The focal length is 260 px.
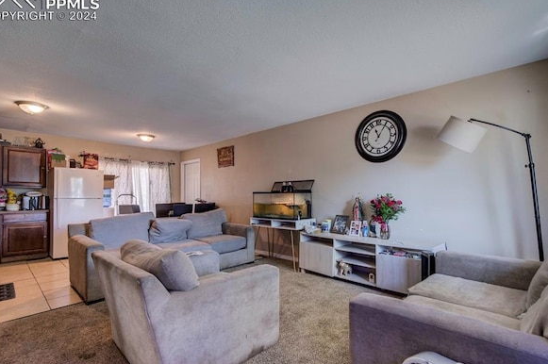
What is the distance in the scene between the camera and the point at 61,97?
3.28 metres

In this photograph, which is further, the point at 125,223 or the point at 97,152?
the point at 97,152

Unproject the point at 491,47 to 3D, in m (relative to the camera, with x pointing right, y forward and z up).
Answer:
(1.78, 2.11, 1.09)

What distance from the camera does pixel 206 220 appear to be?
4.20 meters

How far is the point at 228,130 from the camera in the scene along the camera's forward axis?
4.89m

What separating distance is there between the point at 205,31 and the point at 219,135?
3.36 m

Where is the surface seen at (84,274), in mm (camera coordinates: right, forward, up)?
(-1900, 2690, -937)

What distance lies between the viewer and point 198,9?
5.66 feet

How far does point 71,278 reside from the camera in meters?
3.17

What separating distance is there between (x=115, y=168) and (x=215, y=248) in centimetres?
379

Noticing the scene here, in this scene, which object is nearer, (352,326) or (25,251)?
(352,326)

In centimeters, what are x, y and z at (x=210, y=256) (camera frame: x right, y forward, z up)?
(-60, 252, -71)

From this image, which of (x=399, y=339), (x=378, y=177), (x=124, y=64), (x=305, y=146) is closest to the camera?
(x=399, y=339)

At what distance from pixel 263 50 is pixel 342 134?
73.8 inches

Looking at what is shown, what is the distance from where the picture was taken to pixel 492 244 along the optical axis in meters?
2.47

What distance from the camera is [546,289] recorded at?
1216 millimetres

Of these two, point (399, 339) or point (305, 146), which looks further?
point (305, 146)

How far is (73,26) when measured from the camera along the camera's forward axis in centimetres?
192

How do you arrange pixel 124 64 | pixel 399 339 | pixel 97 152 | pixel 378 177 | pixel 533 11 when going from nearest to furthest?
1. pixel 399 339
2. pixel 533 11
3. pixel 124 64
4. pixel 378 177
5. pixel 97 152

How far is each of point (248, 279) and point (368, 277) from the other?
77.7 inches

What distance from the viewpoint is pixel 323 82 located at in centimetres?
280

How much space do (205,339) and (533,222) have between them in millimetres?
2876

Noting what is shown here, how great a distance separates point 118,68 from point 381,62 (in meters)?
2.41
